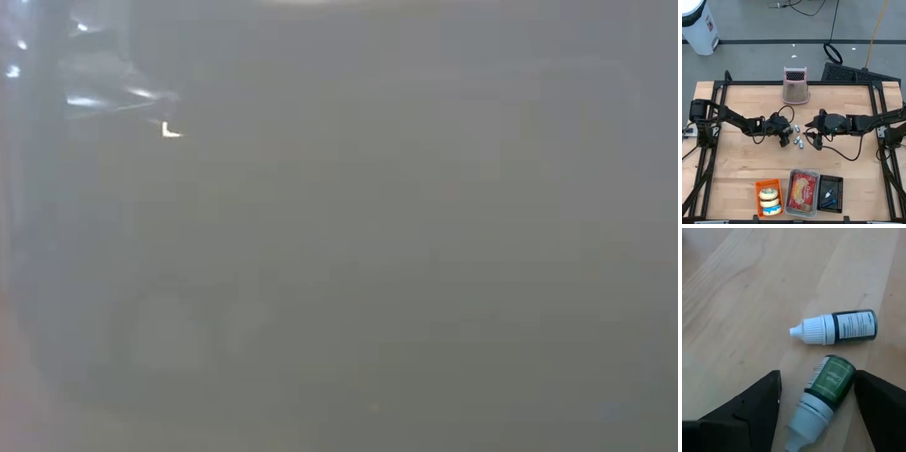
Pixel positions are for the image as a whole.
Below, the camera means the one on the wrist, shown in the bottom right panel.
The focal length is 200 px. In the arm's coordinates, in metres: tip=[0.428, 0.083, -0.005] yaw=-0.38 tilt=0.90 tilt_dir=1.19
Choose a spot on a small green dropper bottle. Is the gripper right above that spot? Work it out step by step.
Small green dropper bottle: pixel (822, 389)
Where the gripper would land: (816, 377)
Offset right in the image ~ 0.002 m
Offset up in the image ~ -0.010 m
Image right, in the arm's axes = (cos(yaw), sin(yaw)) = (cos(-0.38), sin(-0.38)) = (0.929, -0.371)
Image up, in the arm's axes = (-sin(yaw), cos(yaw)) = (0.371, 0.929)
Move = offset right * image right + offset up * image up = 0.002 * (0.929, -0.371) + (-0.010) * (0.371, 0.929) = (-0.002, -0.010) m
Target = tip + move = (0.428, 0.083) + (-0.002, -0.010) = (0.426, 0.073) m
Distance to move = sqrt((-0.002)**2 + (-0.010)**2) = 0.010 m
Lined up (within 0.02 m)? 0.010 < 0.02, so yes
